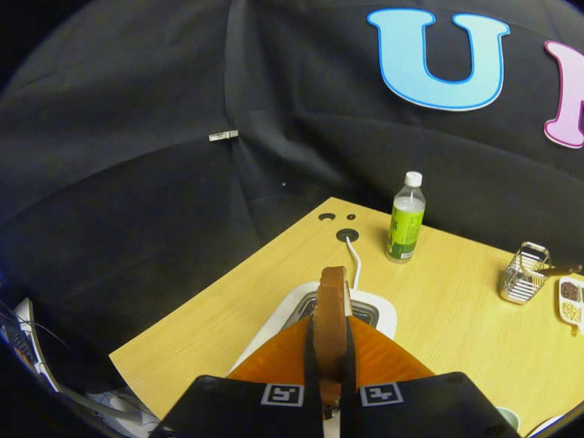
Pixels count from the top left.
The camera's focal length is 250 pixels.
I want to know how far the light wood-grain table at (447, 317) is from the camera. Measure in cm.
approx. 35.1cm

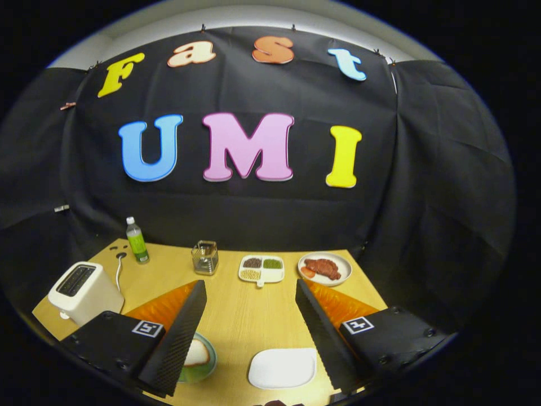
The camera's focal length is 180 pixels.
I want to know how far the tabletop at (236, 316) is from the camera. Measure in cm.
approx. 40.6cm

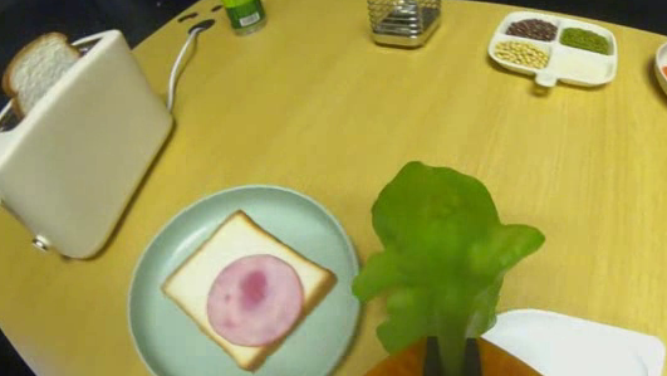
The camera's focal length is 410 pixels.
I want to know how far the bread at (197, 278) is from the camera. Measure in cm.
approx. 30.0cm

